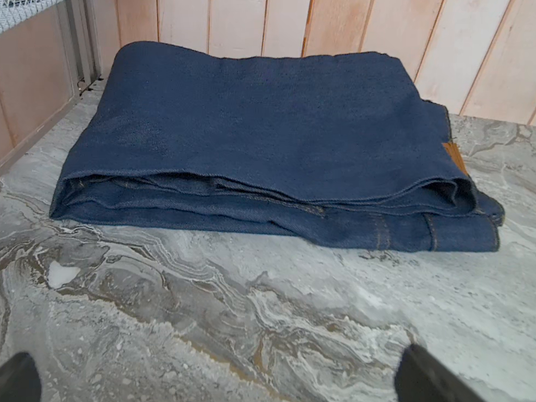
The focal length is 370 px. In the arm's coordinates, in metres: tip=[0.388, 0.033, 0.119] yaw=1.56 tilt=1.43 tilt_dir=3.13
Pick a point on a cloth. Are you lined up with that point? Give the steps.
Cloth: at (258, 146)
Where the gripper would land if lowered straight down: below the image
Error right in the image ≈ 0.041 m
Error up in the image ≈ 0.215 m
Image right, in the arm's axes = (cos(yaw), sin(yaw)) = (cos(1.56), sin(1.56)) = (0.011, 1.000)
Image up, in the arm's axes = (-sin(yaw), cos(yaw)) = (-1.000, 0.011)
Move = error right * image right + error up * image up = 0.041 * (0.011, 1.000) + 0.215 * (-1.000, 0.011) = (-0.215, 0.043) m
Goal = tip + move = (0.388, 0.033) + (-0.215, 0.043) = (0.173, 0.076) m
Length of the move = sqrt((-0.215)^2 + 0.043^2) = 0.219 m
Lined up (within 0.02 m)? 0.219 >= 0.02, so no
